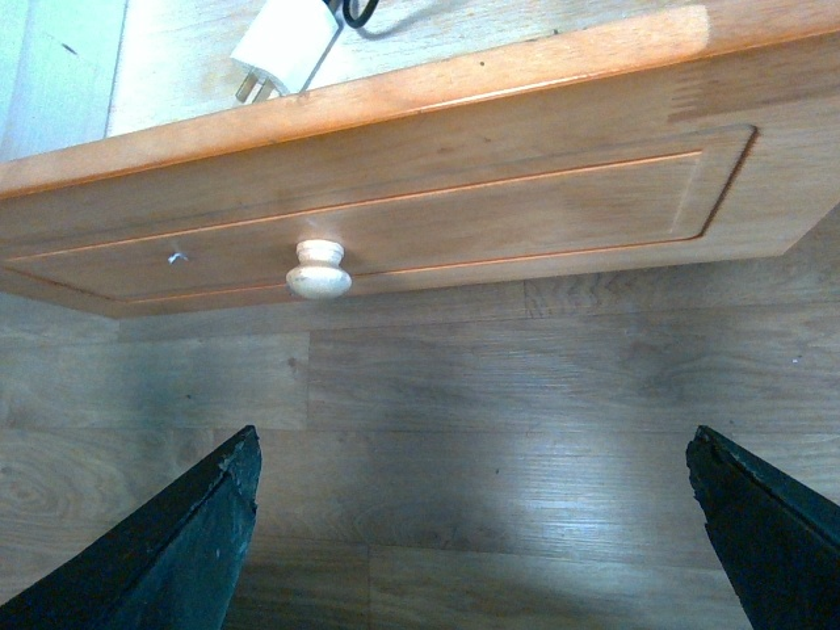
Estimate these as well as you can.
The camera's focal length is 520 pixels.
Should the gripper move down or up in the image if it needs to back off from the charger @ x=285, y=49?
down
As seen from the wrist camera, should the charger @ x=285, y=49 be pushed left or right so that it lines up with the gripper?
right
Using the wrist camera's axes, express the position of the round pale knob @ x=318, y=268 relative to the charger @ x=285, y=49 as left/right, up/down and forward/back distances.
33 millimeters to the right; 124 millimeters down; 79 millimeters back
